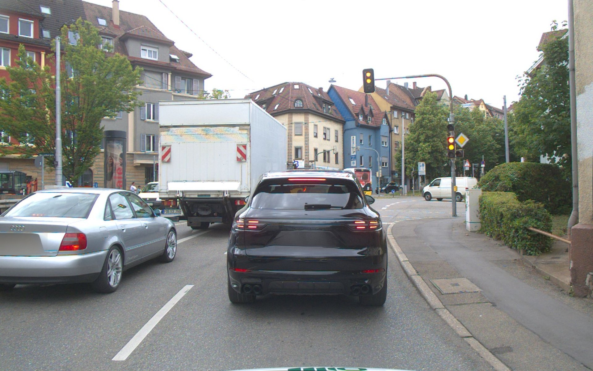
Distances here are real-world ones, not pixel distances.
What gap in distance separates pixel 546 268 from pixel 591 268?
3.86 ft

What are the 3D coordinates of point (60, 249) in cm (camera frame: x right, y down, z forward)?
(-278, 74, 575)

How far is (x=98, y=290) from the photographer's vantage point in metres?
6.64

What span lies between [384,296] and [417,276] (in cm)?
195

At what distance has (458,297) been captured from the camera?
21.2ft

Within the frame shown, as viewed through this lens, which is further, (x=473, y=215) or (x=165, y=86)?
(x=165, y=86)

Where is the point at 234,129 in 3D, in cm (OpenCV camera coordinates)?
(-177, -133, 1317)

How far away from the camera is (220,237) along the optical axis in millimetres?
13757

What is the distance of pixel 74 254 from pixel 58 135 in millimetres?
28692

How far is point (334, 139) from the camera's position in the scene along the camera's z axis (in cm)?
7633

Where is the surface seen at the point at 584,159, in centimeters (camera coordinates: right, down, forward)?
(362, -28, 637)

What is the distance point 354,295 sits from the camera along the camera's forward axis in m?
5.67

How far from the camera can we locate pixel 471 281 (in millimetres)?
7168

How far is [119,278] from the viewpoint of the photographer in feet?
22.9

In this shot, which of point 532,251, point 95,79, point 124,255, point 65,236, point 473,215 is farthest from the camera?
point 95,79

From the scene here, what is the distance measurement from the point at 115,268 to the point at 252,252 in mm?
2337

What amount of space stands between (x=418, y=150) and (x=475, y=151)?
965cm

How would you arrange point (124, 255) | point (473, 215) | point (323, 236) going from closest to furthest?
1. point (323, 236)
2. point (124, 255)
3. point (473, 215)

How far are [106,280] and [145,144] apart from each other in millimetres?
48521

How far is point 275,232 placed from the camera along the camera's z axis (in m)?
5.51

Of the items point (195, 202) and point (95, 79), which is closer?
point (195, 202)

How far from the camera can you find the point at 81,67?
91.1 feet

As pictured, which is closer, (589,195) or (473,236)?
(589,195)
